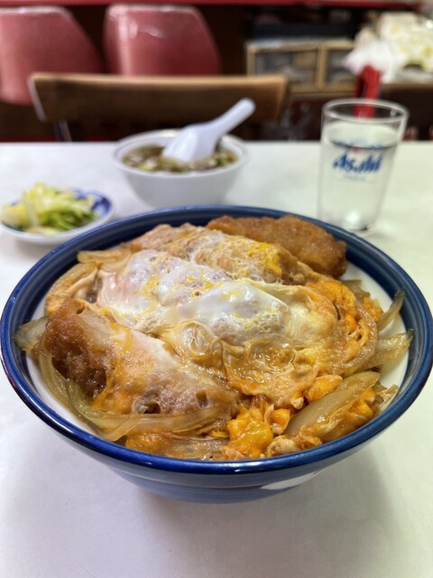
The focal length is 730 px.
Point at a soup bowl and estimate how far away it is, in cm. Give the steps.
Location: (179, 181)
Edges: (118, 170), (235, 177)
Size in the image = √((235 − 118)² + (177 − 170)²) = 117 px
True size ≈ 10.6 cm
Depth = focal length × true size / size in the image = 730 × 10.6 / 117 = 66.1 cm
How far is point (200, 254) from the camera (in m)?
0.49
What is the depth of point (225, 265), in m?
0.48
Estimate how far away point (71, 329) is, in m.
0.44
